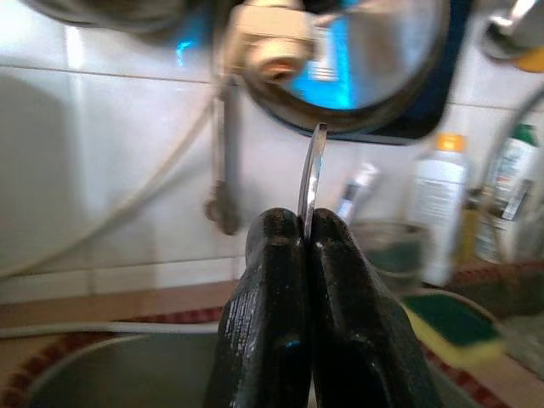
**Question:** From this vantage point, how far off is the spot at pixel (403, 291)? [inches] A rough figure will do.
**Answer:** 18

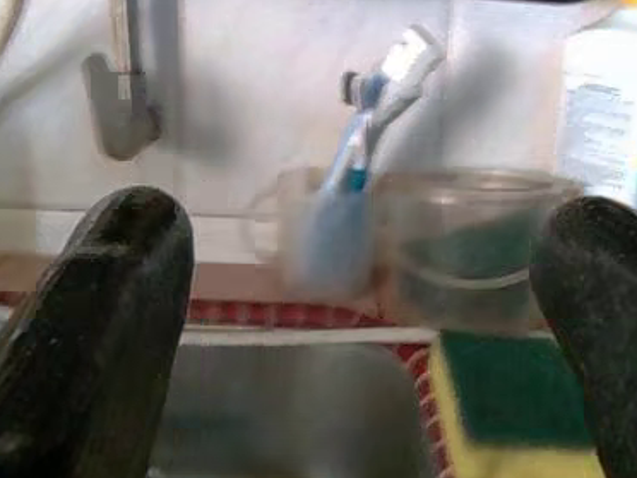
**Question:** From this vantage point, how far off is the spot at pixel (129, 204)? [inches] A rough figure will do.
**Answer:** 4

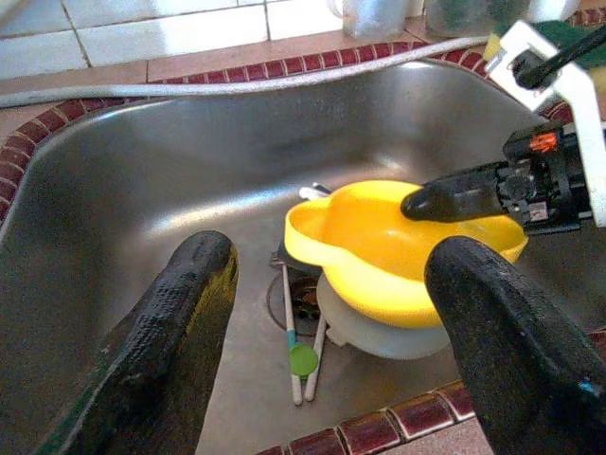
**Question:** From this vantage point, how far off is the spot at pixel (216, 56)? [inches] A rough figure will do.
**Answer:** 16

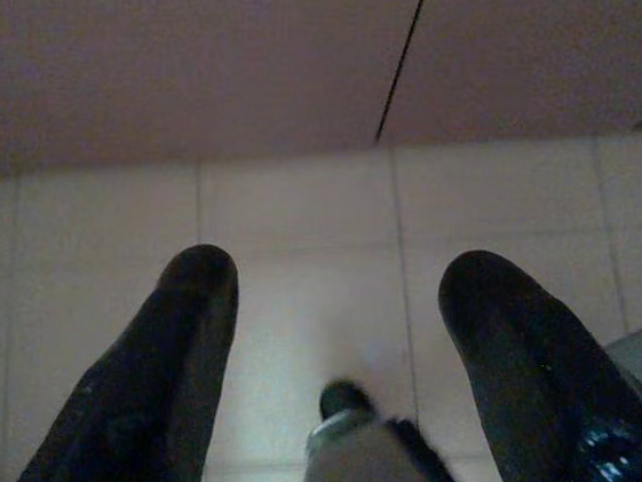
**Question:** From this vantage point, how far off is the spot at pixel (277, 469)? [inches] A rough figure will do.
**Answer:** 24

